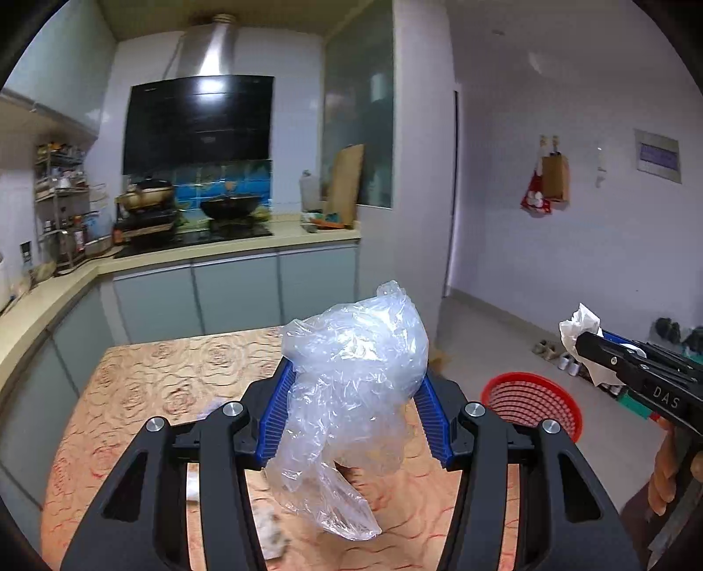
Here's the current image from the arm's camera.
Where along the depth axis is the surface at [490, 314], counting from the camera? Maybe 219 cm.
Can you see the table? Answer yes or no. yes
